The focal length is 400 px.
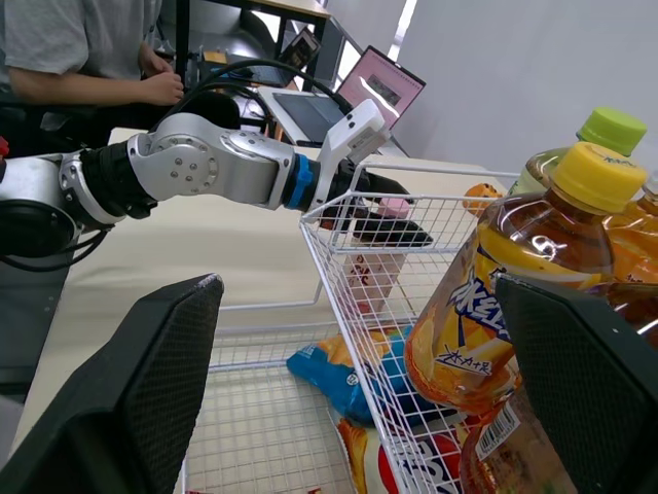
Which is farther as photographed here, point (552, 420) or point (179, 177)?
point (179, 177)

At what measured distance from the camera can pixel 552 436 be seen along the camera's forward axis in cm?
8.0

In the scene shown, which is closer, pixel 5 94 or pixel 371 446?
pixel 371 446

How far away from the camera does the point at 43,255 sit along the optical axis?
32.1cm

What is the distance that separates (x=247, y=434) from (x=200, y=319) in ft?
0.926

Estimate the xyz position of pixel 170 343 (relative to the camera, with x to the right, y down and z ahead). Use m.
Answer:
(-0.028, 0.016, 0.070)

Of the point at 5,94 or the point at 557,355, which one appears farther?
the point at 5,94

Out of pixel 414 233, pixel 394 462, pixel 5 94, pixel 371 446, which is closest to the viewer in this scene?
pixel 394 462

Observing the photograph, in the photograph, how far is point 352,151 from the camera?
1.095ft

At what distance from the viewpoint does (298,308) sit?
448 mm

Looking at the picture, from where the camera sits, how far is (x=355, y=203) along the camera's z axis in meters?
0.327

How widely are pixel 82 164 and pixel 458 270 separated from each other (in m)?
0.306

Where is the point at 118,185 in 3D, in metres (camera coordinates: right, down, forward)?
(-0.174, -0.052, 0.327)

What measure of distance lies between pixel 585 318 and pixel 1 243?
379mm

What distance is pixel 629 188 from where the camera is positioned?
149 mm

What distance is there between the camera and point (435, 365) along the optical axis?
8.24 inches

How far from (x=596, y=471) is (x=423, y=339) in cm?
15.0

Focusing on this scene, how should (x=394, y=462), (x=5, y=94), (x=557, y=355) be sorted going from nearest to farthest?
1. (x=557, y=355)
2. (x=394, y=462)
3. (x=5, y=94)

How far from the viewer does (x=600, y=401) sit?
0.066 metres

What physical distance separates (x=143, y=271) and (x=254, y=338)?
147mm

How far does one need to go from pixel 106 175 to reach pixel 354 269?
8.79 inches

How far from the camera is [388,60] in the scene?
3.754 feet

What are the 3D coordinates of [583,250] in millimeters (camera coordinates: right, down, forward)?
(101, 0, 160)
